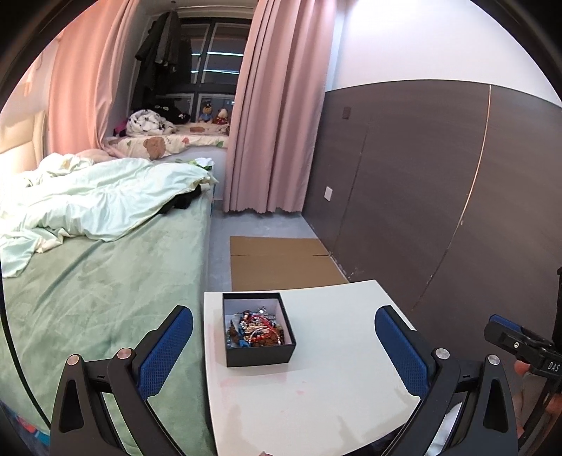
(1) How much further from the lens than the small black box at (260, 352) is the dark panelled wall at (439, 210)? Report lengths in inches. A rough figure will do. Return JSON.
Solution: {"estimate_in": 15}
(2) How much further from the lens than the white table at (333, 393) is point (171, 261)? Report lengths in inches. A rough figure will do. Return JSON.
Solution: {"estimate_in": 8}
(3) How much further from the lens than point (283, 394) is point (358, 103)? Report lengths in inches. A rough figure will do. Return JSON.
Solution: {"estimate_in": 33}
(4) How much further from the lens than point (195, 262) is point (277, 220)? Report lengths in inches. A rough figure will do. Return JSON.
Solution: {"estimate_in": 53}
(5) Need depth of point (352, 140) from the camera. Report lengths in inches. A rough figure will do. Return JSON.
Solution: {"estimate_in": 48}
